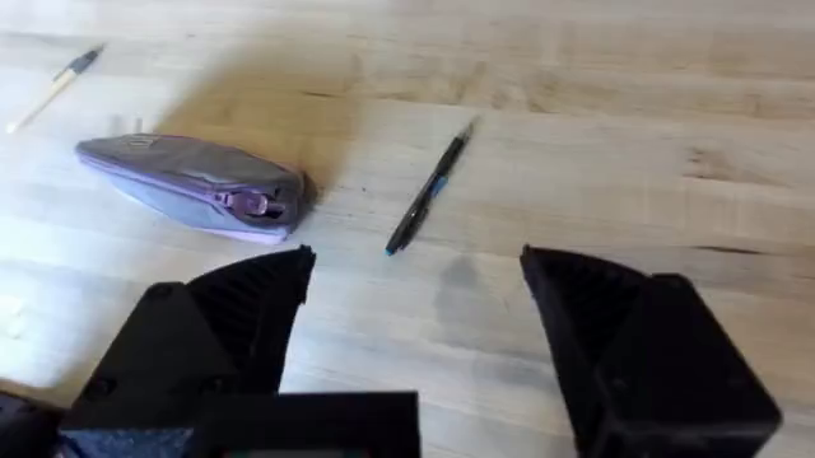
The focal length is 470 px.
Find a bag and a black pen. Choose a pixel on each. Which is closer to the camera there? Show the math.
Bag: pixel (191, 186), depth ≈ 40.2 cm
Black pen: pixel (431, 190), depth ≈ 44.7 cm
Depths: 40.2 < 44.7
Closer: bag
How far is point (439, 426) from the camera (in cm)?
42.7
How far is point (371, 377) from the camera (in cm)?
44.6
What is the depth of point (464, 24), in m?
0.465
